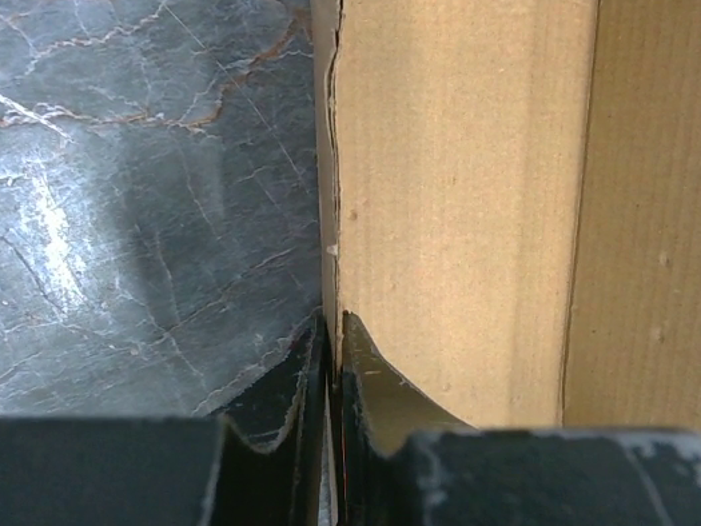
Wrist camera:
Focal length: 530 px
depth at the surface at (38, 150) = 117 millimetres
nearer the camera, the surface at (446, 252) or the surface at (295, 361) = the surface at (295, 361)
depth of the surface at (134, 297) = 133 millimetres
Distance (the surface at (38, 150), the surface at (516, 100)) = 127 millimetres
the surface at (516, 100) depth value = 153 millimetres
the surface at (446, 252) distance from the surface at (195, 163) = 76 millimetres
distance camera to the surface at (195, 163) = 130 millimetres
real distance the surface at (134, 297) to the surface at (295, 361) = 52 millimetres
